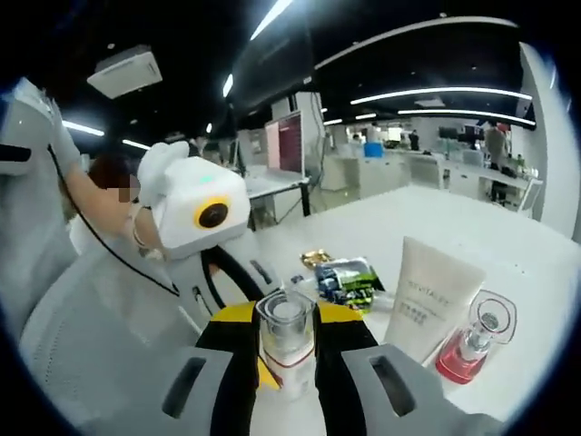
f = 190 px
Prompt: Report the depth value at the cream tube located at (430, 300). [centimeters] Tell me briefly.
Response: It's 8.5 centimeters away.

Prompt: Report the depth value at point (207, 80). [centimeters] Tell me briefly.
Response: It's 249.6 centimeters away.

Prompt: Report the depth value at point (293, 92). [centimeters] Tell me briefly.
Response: It's 50.3 centimeters away.

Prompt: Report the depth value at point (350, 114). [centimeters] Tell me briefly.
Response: It's 422.1 centimeters away.

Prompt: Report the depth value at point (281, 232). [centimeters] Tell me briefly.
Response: It's 59.7 centimeters away.

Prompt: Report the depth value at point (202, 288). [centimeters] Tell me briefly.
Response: It's 13.2 centimeters away.

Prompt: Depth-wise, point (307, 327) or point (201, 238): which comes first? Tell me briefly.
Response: Point (307, 327), I think.

